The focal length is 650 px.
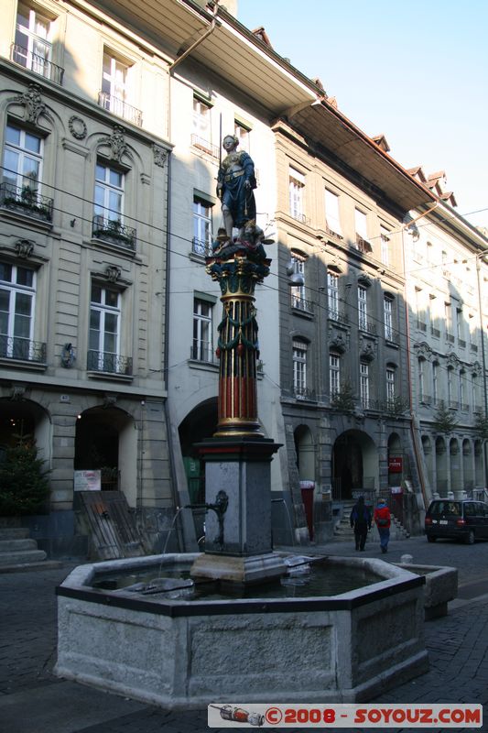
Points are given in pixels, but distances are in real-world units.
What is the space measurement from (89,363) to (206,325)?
544 cm

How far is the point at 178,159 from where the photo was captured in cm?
2197

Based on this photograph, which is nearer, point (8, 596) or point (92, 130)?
point (8, 596)

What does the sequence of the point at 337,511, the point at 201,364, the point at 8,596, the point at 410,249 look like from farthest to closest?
the point at 410,249
the point at 337,511
the point at 201,364
the point at 8,596

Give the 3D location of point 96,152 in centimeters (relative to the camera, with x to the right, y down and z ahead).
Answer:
(-436, -632, 1925)

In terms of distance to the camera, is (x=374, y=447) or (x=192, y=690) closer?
(x=192, y=690)

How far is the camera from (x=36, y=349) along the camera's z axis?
16953 mm

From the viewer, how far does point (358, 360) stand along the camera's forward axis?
3050 cm

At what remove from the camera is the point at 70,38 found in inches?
741

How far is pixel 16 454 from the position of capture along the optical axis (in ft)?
52.9

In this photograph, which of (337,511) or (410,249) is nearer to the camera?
(337,511)

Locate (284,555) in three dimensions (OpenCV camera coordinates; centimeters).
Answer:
(55, 260, 895)

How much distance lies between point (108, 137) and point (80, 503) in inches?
424

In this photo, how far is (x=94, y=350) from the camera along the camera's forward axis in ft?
60.8

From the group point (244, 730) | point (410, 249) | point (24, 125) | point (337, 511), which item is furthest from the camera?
point (410, 249)

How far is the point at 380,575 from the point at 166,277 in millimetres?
14321

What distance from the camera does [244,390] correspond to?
324 inches

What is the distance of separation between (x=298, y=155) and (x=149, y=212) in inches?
391

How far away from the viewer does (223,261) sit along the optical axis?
8.55 metres

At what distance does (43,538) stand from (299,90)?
1911 centimetres

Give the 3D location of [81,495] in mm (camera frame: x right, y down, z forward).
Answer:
(-4417, 3486, 17641)

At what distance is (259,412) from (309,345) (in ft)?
15.5

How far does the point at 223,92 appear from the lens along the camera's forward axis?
2450 cm
